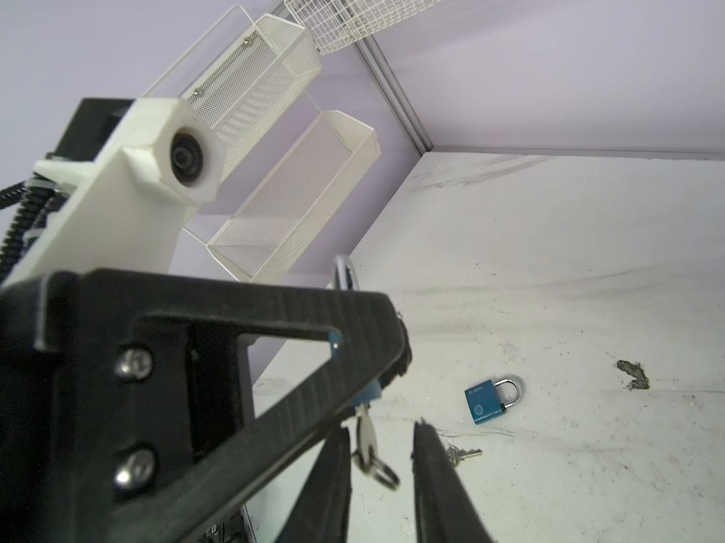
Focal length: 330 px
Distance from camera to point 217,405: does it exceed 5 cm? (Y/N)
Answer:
Y.
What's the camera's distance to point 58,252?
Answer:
10.6 cm.
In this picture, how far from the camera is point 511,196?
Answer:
54.3 cm.
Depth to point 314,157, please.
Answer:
64.1 cm.
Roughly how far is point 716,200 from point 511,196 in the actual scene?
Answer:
24.4 cm.
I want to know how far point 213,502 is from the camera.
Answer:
7.3 cm.
